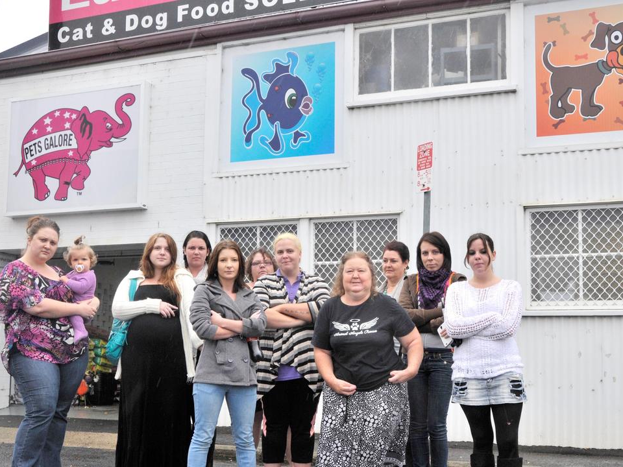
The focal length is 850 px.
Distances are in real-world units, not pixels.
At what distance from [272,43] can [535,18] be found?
3.52 m

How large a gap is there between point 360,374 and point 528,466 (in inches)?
159

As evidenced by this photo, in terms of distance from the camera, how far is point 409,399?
663 cm

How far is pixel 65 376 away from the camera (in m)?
6.14

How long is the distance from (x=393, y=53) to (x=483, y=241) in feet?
18.0

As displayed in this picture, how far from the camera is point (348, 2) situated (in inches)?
444

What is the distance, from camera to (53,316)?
606 centimetres

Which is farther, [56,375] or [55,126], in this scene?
[55,126]

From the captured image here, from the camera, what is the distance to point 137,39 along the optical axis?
1245 cm

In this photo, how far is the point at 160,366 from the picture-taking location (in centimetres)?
638

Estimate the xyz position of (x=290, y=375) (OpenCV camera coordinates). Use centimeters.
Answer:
(-15, 101, 607)

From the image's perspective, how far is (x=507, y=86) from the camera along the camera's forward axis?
10.3 metres

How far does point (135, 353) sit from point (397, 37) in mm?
6330

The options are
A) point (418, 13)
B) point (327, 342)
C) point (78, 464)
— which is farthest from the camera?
point (418, 13)

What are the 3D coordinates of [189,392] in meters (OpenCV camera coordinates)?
(-0.94, 1.22, 6.53)

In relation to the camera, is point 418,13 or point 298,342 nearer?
point 298,342

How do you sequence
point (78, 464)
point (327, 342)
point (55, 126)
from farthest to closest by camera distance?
point (55, 126), point (78, 464), point (327, 342)

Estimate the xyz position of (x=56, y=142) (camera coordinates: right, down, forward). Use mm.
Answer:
(-3856, -1380, 12902)

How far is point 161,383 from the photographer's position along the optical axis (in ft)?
20.9

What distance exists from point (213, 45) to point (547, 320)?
19.5ft

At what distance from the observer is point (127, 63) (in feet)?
41.5

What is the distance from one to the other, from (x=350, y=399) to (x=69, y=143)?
28.3ft

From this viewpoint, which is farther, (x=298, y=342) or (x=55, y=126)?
(x=55, y=126)
